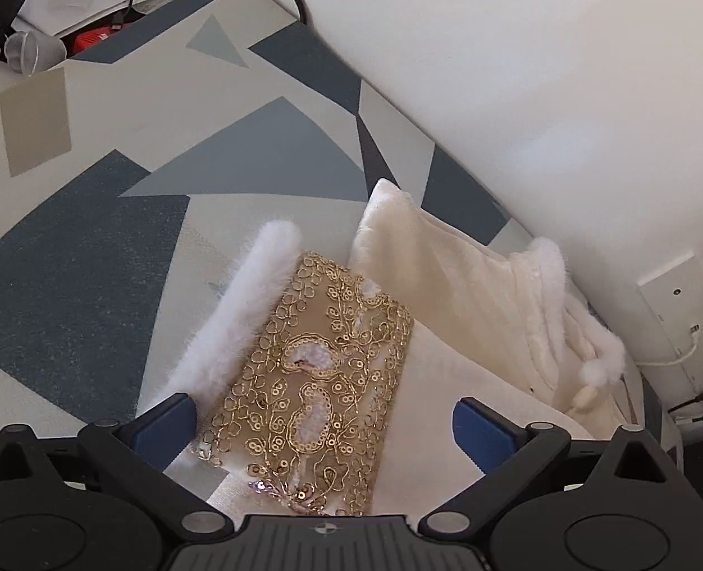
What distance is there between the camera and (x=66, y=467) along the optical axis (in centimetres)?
7.5

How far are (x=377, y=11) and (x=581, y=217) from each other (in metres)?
0.298

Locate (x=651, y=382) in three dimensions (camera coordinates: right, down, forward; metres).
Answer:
(0.480, 0.147, 0.527)

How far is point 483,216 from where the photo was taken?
1.254 ft

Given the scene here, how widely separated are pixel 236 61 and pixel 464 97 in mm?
212

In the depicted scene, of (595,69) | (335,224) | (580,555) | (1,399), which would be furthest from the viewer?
(595,69)

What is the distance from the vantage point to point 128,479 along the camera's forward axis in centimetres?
6.8

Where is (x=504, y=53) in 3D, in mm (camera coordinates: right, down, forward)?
(142, -211, 321)

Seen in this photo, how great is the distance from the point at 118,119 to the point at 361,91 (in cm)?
22.5

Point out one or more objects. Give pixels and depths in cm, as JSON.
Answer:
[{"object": "cream velvet garment", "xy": [469, 319], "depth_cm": 28.1}]

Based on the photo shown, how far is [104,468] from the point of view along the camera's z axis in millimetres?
70

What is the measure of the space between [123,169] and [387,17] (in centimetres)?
27.5

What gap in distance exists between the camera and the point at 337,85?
34.3 centimetres

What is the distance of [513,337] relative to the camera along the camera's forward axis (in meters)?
0.304

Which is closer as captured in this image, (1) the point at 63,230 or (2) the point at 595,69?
(1) the point at 63,230

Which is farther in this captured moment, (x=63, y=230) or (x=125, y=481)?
(x=63, y=230)

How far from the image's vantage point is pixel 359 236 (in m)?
0.244

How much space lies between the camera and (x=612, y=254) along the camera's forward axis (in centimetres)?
42.2
